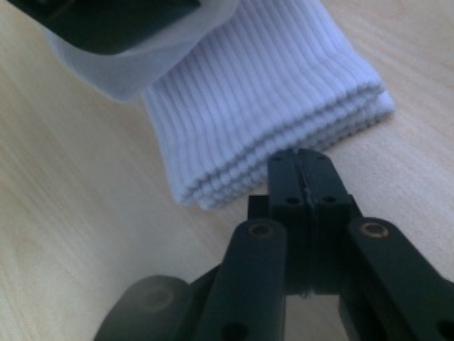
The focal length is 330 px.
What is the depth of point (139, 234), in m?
0.121
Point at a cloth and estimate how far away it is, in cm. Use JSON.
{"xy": [272, 89], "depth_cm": 10.2}
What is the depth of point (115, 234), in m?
0.123
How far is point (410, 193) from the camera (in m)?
0.106
